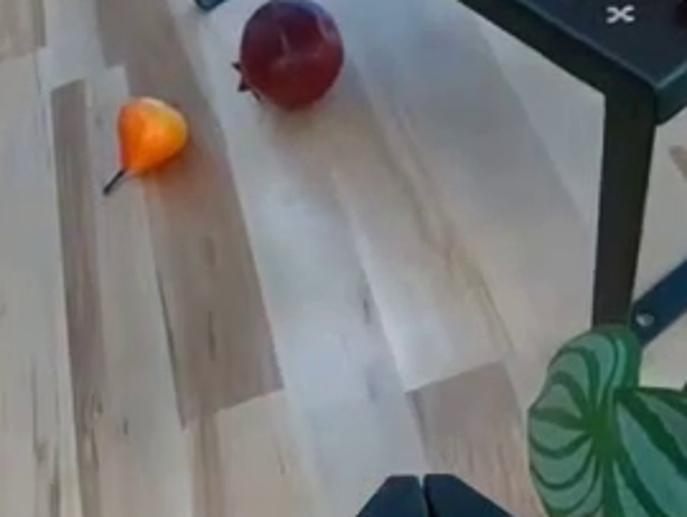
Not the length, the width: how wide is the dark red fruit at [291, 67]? Looks like 1.8 inches.
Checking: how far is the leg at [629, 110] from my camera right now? The depth is 7.6 inches.
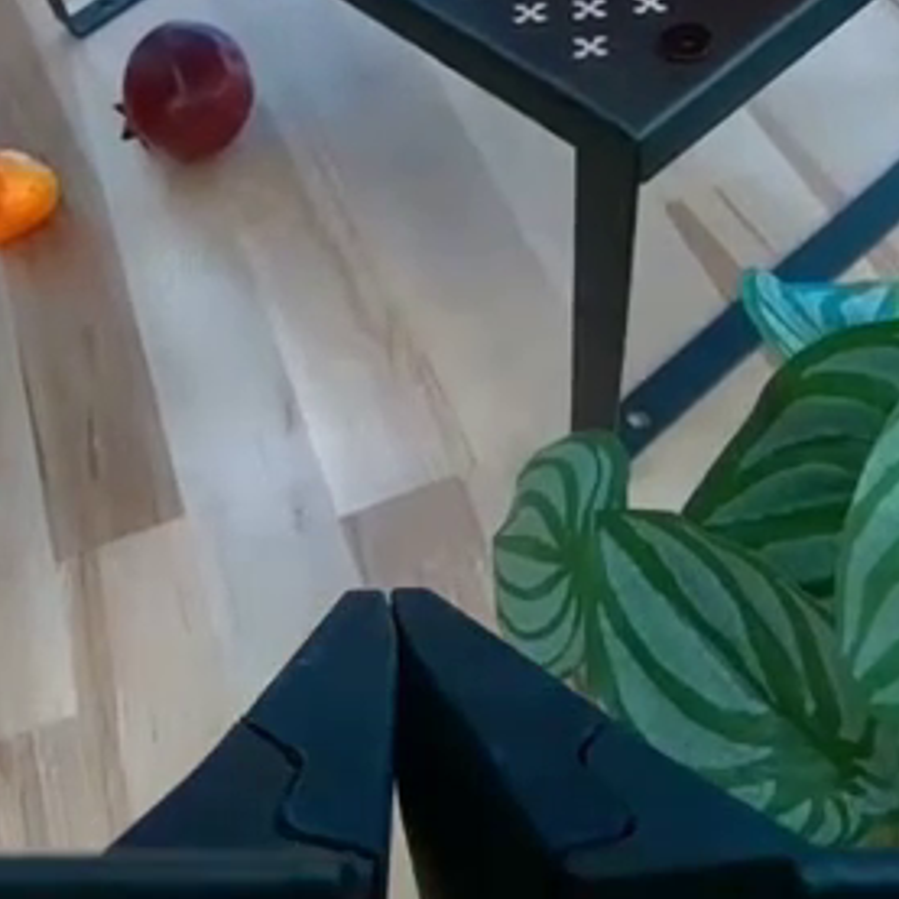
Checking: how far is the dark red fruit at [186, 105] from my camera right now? The depth is 15.0 inches.
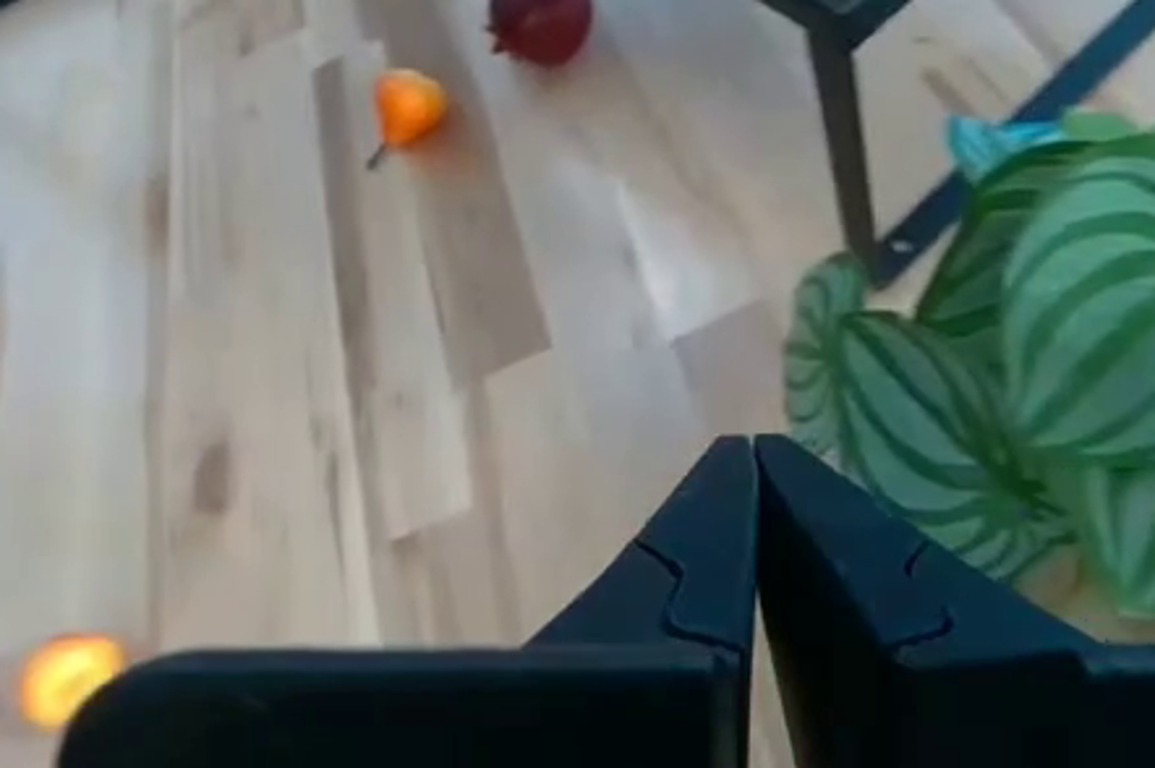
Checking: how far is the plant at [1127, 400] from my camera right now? The depth is 5.9 inches.
